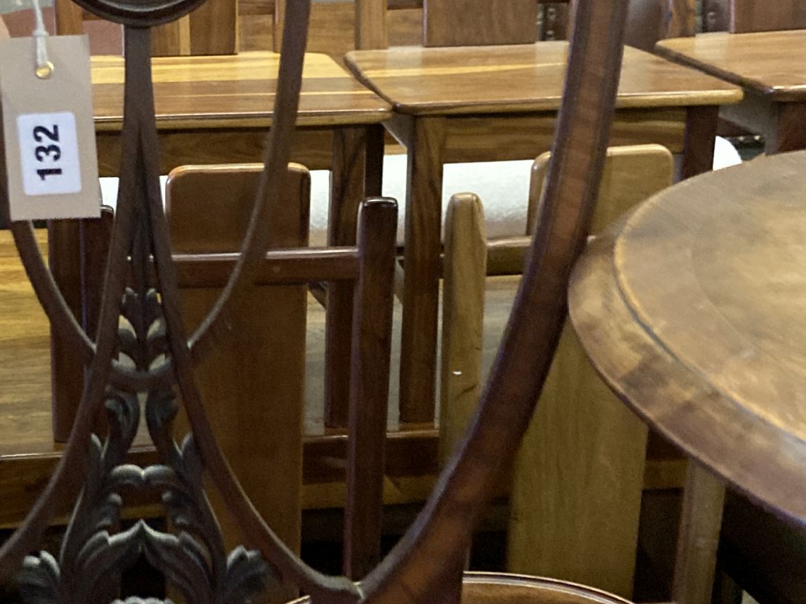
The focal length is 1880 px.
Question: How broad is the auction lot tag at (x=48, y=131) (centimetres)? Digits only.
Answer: 4.1

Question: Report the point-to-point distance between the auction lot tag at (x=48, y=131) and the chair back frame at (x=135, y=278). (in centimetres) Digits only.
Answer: 9.3

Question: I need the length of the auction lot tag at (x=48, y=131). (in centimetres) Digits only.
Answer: 8.6

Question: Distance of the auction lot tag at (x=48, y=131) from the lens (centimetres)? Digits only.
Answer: 88.3

